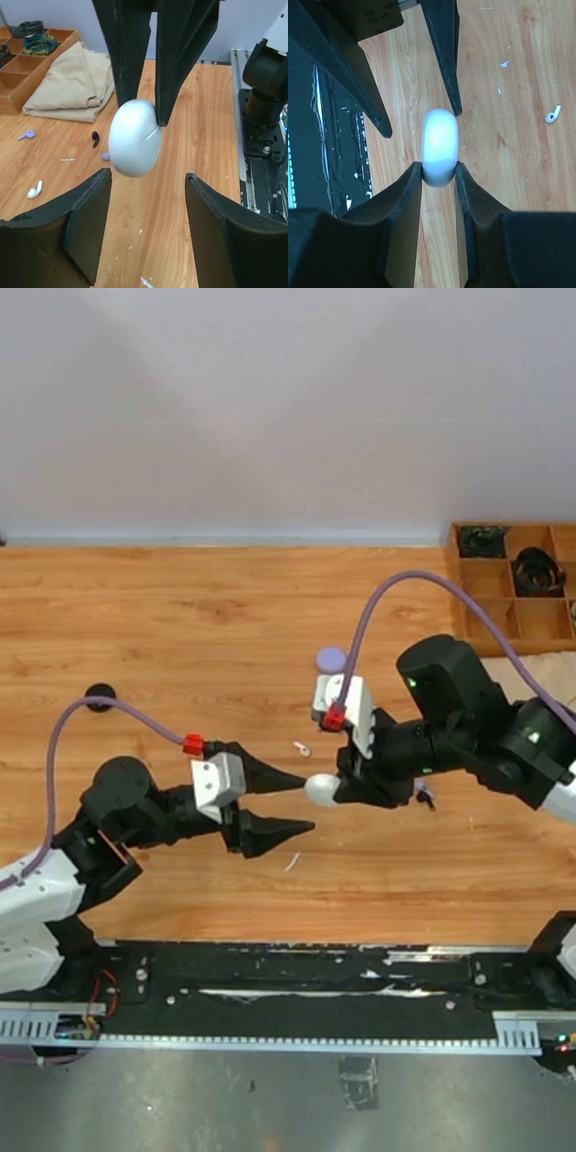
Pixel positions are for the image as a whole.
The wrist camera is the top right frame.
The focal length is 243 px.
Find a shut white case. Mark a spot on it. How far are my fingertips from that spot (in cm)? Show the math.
Where the fingertips would meet: pixel (439, 168), depth ~ 14.9 cm
Shut white case: pixel (439, 135), depth ~ 13.3 cm
Forward = object depth - fingertip depth = 13.3 - 14.9 = -1.6 cm
Right of the fingertips ~ 0.1 cm
Down from the fingertips ~ -2.0 cm
Distance = sqrt(forward**2 + right**2 + down**2) = sqrt((-1.6)**2 + 0.1**2 + (-2.0)**2) = 2.6 cm
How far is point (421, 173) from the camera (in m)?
0.137
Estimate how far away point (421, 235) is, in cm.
36.0
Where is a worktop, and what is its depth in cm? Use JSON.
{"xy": [551, 45], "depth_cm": 37.1}
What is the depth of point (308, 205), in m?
0.363
